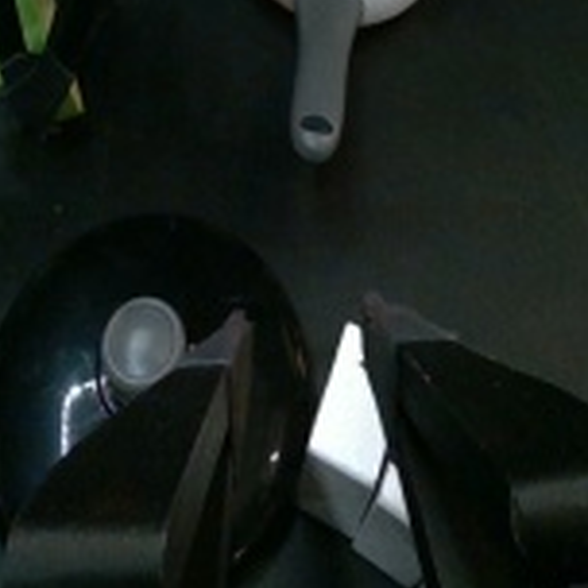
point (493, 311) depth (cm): 25.9
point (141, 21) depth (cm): 31.3
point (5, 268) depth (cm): 24.9
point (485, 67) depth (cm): 32.1
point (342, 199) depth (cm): 27.6
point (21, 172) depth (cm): 26.8
